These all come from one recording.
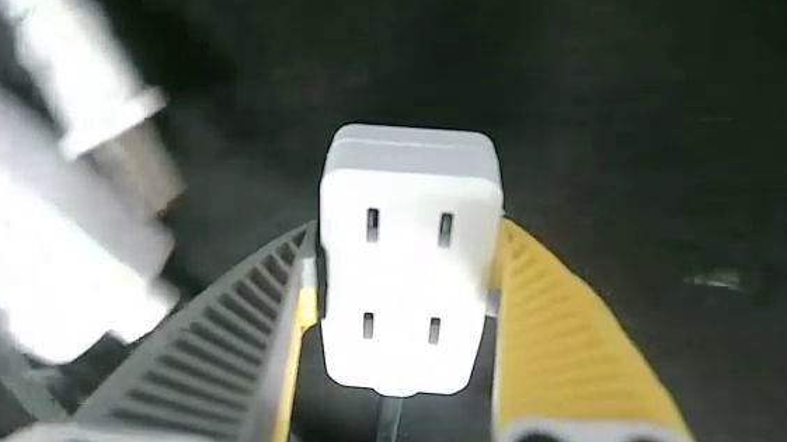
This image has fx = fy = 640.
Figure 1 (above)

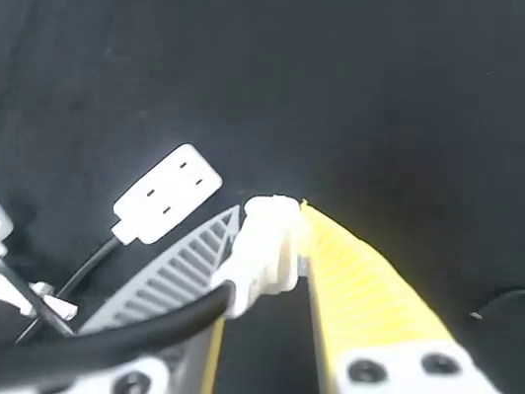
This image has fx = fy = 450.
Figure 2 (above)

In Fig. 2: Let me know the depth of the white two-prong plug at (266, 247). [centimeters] ~11.1 cm
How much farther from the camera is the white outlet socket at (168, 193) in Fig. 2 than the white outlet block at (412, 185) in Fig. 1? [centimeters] 13.6 cm
